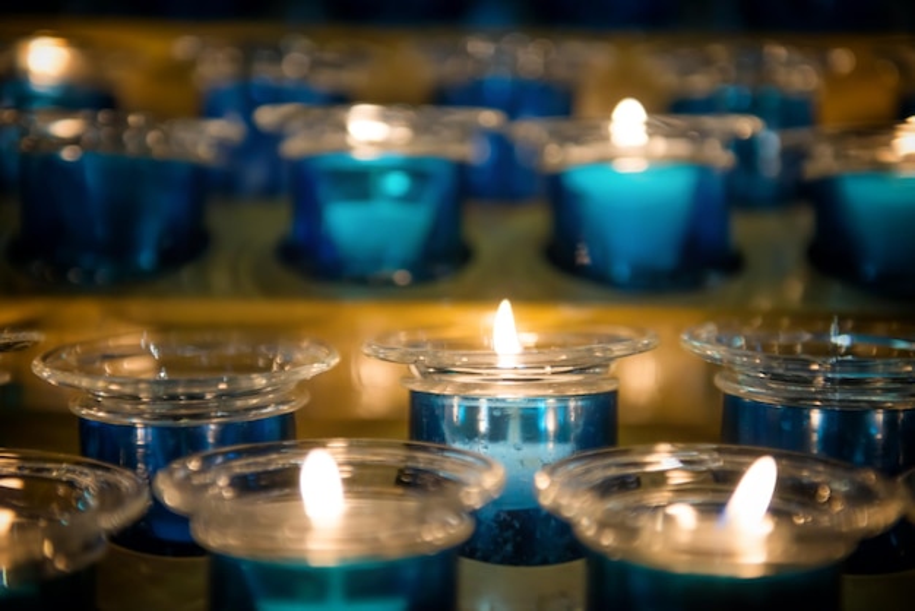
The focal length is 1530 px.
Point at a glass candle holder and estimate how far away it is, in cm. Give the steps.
Pixel: (181, 404)
Edges: (79, 430), (336, 360)
Size in pixels = sqrt((336 - 79)^2 + (430 - 360)^2) = 266 px
Physical size: about 6.6 cm
Distance from the camera = focal length * physical size / size in pixels = 1530 * 6.6 / 266 = 38.0 cm
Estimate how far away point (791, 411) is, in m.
0.37
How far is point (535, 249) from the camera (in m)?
0.48
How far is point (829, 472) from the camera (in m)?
0.35
